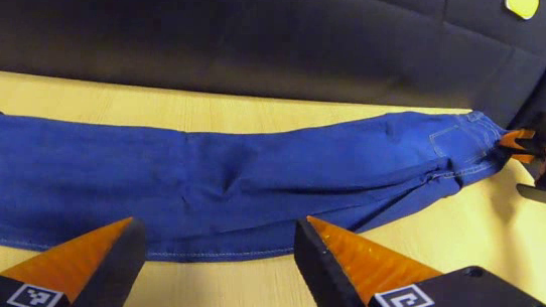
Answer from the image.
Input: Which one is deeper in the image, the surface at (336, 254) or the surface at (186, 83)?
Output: The surface at (186, 83)
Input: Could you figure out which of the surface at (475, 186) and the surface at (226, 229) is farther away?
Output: The surface at (475, 186)
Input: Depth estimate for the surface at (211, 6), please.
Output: 13.0 in
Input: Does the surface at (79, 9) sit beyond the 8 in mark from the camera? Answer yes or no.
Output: Yes
